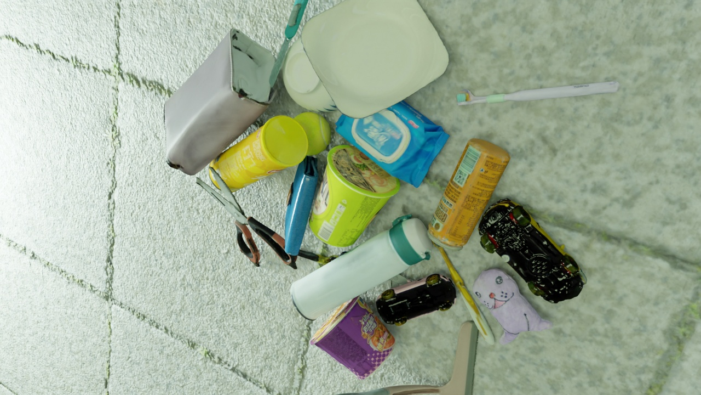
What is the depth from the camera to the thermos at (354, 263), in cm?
74.3
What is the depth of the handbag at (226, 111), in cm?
77.9
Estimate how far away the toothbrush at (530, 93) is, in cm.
62.3
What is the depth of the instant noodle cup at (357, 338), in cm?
78.7
